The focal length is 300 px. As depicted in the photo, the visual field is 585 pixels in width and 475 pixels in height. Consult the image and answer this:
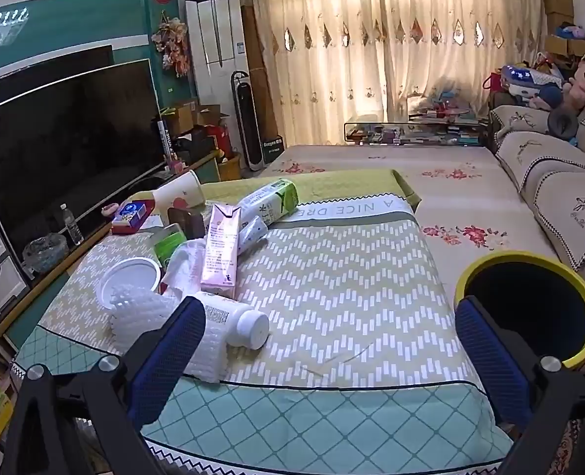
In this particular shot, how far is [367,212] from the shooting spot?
489 millimetres

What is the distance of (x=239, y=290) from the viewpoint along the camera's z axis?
38.9 centimetres

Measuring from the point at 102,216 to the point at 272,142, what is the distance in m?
1.83

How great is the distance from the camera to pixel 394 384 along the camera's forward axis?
240mm

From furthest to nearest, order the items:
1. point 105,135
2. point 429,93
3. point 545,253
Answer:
1. point 429,93
2. point 105,135
3. point 545,253

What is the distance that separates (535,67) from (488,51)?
486 millimetres

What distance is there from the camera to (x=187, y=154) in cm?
220.2

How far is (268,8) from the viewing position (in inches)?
94.99

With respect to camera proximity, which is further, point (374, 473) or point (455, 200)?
point (455, 200)

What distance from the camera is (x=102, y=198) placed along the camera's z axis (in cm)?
176.0

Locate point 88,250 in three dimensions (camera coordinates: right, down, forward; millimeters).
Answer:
(-1157, 91, 1429)

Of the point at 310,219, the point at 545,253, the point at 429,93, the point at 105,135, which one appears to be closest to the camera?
the point at 310,219

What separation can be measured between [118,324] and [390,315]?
309 mm

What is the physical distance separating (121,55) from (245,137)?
4.515 ft

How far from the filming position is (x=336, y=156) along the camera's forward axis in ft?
7.85

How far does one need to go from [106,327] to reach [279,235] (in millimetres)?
305

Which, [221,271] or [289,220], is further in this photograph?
[289,220]

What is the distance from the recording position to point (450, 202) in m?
1.49

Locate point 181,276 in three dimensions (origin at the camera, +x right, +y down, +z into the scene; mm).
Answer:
(-142, 51, 367)

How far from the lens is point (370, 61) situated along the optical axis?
8.230 ft

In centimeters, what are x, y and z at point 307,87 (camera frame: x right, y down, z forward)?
(11.9, -149.6, 278.7)

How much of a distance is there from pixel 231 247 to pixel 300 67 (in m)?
2.88

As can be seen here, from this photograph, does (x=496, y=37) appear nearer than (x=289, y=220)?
No
